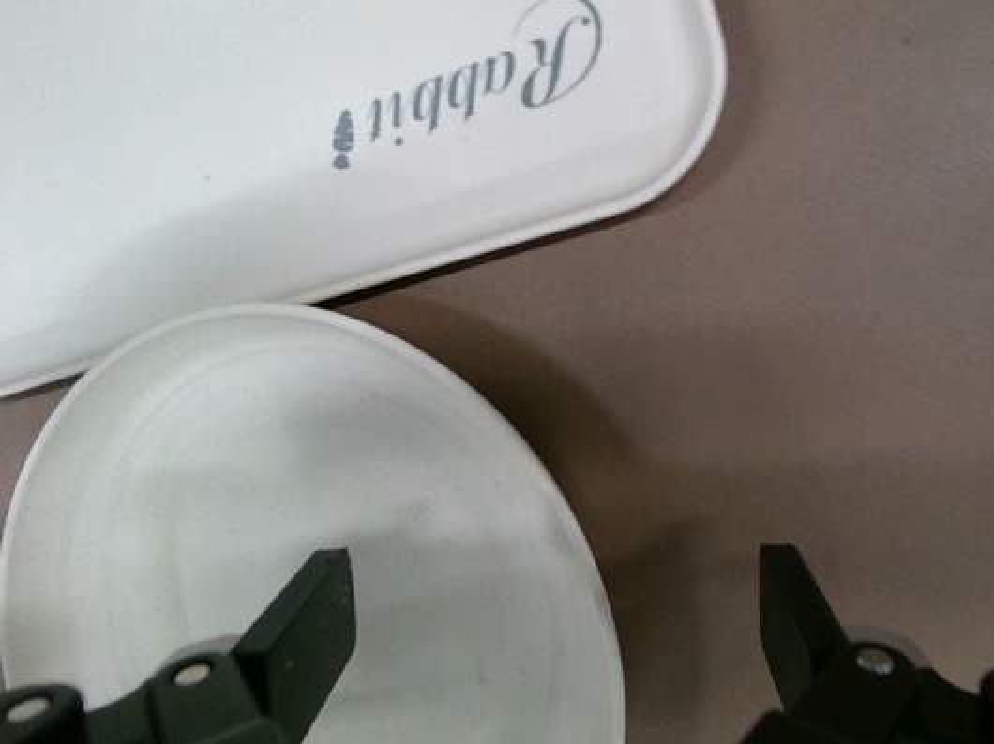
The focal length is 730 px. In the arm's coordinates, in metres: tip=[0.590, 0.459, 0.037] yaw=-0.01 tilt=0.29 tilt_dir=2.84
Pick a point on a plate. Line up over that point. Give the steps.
Plate: pixel (248, 437)
Going straight down, the gripper lands at: (586, 529)
Gap right in the picture ≈ -0.109 m
Gap up in the picture ≈ 0.017 m
Picture right, in the arm's axes = (cos(yaw), sin(yaw)) = (cos(-0.01), sin(-0.01)) = (1.000, -0.010)
Picture up, in the arm's axes = (-sin(yaw), cos(yaw)) = (0.010, 1.000)
Move = gap right · picture right + gap up · picture up = -0.109 · (1.000, -0.010) + 0.017 · (0.010, 1.000) = (-0.109, 0.018) m
New position = tip + move = (0.590, 0.459) + (-0.109, 0.018) = (0.481, 0.477) m
Length of the move = √((-0.109)² + 0.018²) = 0.110 m
Lined up to begin with (within 0.02 m)? 0.110 ≥ 0.02, so no
